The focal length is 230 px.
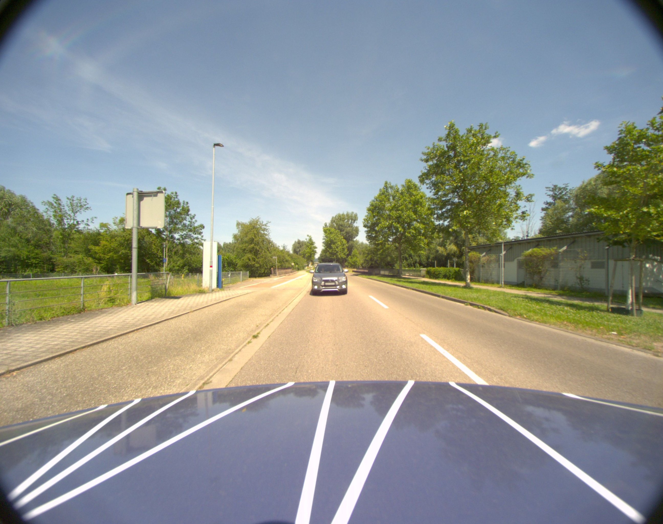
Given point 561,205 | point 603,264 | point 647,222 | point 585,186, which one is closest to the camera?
point 647,222

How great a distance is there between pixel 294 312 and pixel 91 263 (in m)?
45.3

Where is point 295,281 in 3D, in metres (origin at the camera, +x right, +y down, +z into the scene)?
(-3.54, 1.65, 22.20)

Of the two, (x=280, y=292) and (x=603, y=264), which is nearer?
(x=280, y=292)

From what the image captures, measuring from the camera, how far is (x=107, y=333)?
529cm

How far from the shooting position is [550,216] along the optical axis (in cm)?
3555

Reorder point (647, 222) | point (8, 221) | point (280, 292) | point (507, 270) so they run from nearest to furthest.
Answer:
point (647, 222) < point (280, 292) < point (507, 270) < point (8, 221)

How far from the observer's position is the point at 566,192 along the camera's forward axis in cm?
3963

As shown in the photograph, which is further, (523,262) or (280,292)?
(523,262)

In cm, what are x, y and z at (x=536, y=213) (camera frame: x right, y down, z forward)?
(3887, -967, 4436)

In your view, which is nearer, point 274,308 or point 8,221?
point 274,308

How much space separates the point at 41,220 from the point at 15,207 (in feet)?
41.1

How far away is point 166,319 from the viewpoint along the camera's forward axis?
6.66 m

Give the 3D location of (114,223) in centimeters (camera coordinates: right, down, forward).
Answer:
(-3358, -632, 3589)

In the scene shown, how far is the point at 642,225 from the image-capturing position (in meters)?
8.18

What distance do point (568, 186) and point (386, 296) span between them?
47976 millimetres

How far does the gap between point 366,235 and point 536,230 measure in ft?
113

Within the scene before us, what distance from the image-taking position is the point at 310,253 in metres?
70.4

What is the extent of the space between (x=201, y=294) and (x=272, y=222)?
26841mm

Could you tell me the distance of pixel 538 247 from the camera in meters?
20.3

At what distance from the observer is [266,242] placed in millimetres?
36172

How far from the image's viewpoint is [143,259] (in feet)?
112

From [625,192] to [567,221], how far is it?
36.5 metres
